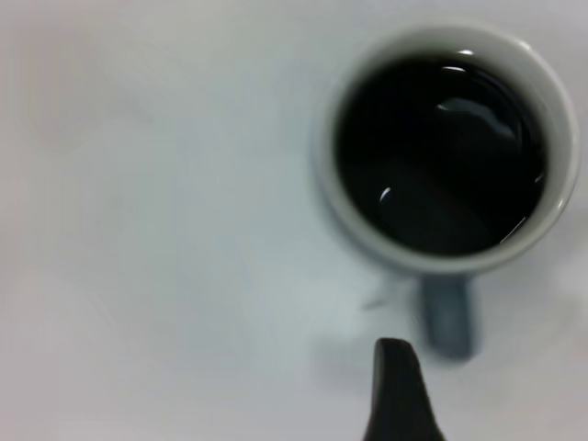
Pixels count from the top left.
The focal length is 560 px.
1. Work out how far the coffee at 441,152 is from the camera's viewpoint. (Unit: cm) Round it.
28
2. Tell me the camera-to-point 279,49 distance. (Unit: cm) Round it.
30
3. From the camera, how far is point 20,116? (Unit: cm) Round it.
32
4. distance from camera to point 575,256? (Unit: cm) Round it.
27
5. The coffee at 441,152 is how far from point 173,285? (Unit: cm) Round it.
16
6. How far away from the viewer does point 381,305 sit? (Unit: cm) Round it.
28
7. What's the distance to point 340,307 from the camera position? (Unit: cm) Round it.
29
